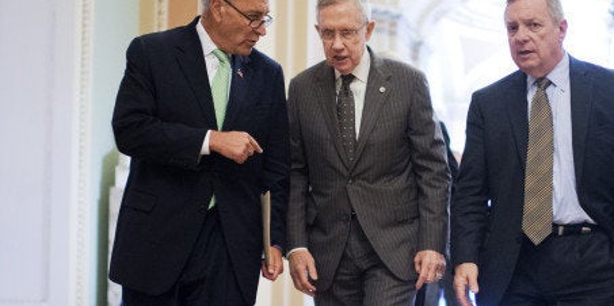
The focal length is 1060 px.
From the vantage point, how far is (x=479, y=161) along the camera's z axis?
3.47m

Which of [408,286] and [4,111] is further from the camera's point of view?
[4,111]

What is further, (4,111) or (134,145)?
(4,111)

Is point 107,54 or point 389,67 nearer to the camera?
point 389,67

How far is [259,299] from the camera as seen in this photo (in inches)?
315

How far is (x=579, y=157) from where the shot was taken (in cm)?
330

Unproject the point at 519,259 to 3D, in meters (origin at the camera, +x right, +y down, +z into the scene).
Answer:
(0.68, 0.34, 3.35)

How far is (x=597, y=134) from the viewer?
10.9ft

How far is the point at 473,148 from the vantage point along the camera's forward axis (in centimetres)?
350

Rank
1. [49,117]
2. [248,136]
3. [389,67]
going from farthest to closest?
[49,117]
[389,67]
[248,136]

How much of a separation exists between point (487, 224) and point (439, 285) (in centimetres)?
486

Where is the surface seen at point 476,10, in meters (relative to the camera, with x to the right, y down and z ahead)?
(3.45, -2.92, 21.48)

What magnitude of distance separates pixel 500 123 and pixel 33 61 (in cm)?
465

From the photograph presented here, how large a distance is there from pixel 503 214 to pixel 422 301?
604 mm

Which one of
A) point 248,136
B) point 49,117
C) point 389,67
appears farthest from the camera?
point 49,117

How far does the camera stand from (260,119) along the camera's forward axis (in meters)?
3.33

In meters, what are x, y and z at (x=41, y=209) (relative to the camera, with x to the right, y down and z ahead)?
(-1.81, 0.38, 7.27)

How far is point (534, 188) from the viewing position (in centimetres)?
332

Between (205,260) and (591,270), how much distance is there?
1.18 metres

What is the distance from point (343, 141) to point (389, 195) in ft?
0.80

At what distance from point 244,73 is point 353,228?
0.64 meters

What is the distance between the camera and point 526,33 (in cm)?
334

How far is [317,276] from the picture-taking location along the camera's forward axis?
11.6 feet
